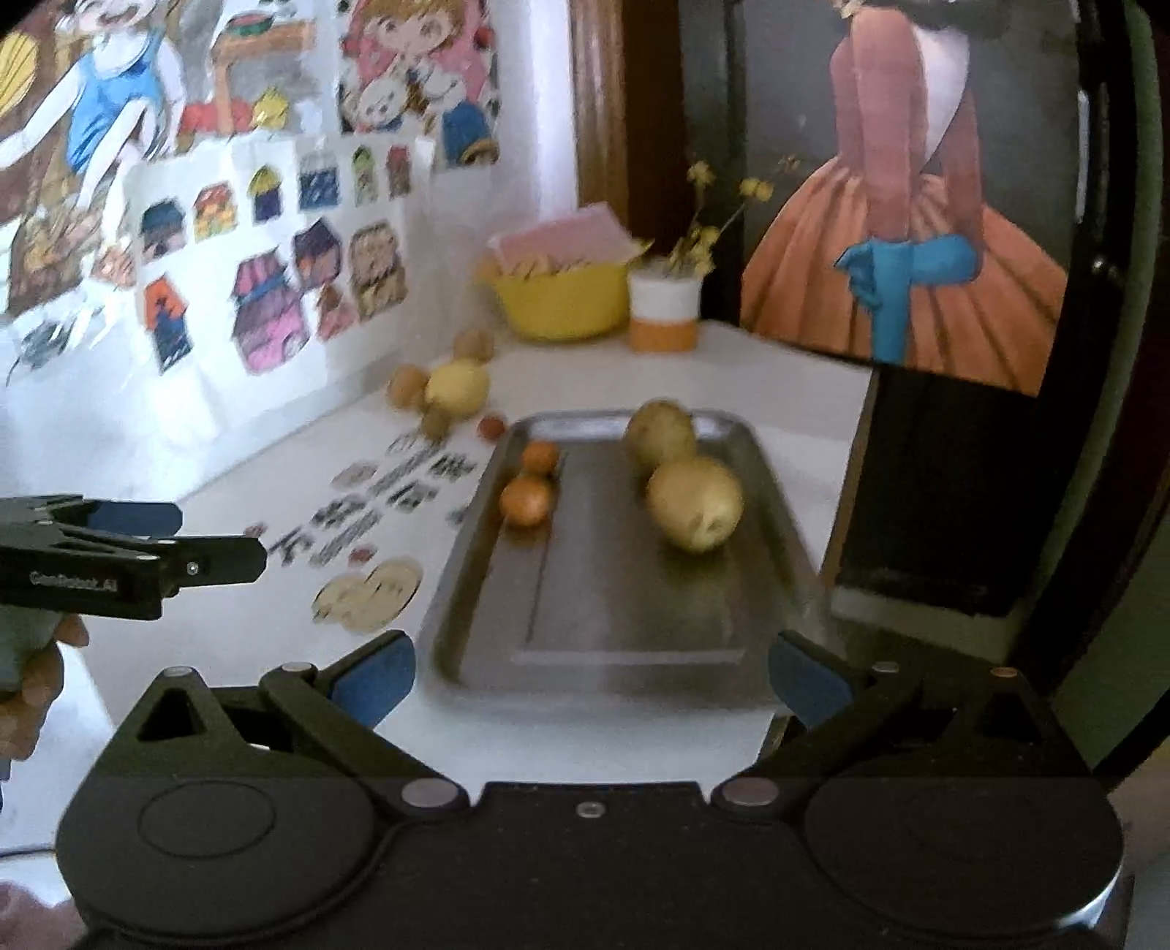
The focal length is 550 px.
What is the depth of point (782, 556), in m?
0.300
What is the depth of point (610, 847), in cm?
4.7
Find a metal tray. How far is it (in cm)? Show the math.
Location: (586, 608)
Endpoints: (450, 559), (808, 560)
Size in the image = √((808 − 450)² + (560 − 559)²) = 358 px
Physical size ≈ 20.5 cm
Distance = focal length × physical size ÷ size in the image = 550 × 20.5 ÷ 358 = 31.5 cm
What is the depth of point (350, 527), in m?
0.367
